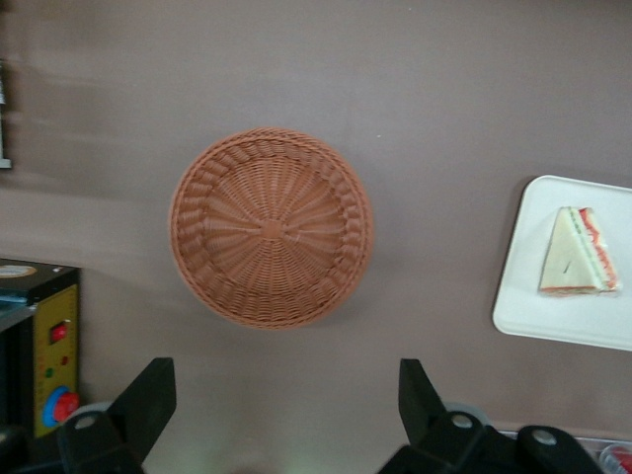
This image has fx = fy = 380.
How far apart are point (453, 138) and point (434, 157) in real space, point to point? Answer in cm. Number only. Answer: 4.1
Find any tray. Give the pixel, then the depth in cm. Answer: (553, 321), 64.7 centimetres
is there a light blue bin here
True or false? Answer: false
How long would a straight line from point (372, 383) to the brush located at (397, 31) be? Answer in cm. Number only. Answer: can't see any brush
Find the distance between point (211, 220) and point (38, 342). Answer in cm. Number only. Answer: 28.6
